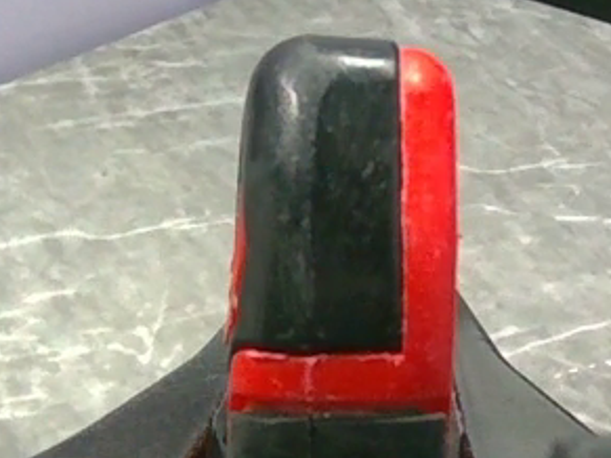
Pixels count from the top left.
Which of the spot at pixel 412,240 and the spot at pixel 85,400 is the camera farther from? Of the spot at pixel 412,240 and the spot at pixel 85,400, the one farther from the camera is the spot at pixel 85,400.
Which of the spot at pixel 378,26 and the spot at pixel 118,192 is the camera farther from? Of the spot at pixel 378,26 and the spot at pixel 118,192, the one farther from the camera is the spot at pixel 378,26.
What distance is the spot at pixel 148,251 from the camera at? Along the camera's viewing axis, the spot at pixel 148,251 is 55 centimeters out.
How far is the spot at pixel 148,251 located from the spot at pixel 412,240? The spot at pixel 412,240 lies at a distance from the spot at pixel 148,251 of about 49 centimeters.
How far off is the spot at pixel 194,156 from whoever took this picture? The camera sees the spot at pixel 194,156 at a depth of 60 centimeters.
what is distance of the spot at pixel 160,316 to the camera The spot at pixel 160,316 is at a depth of 52 centimeters.
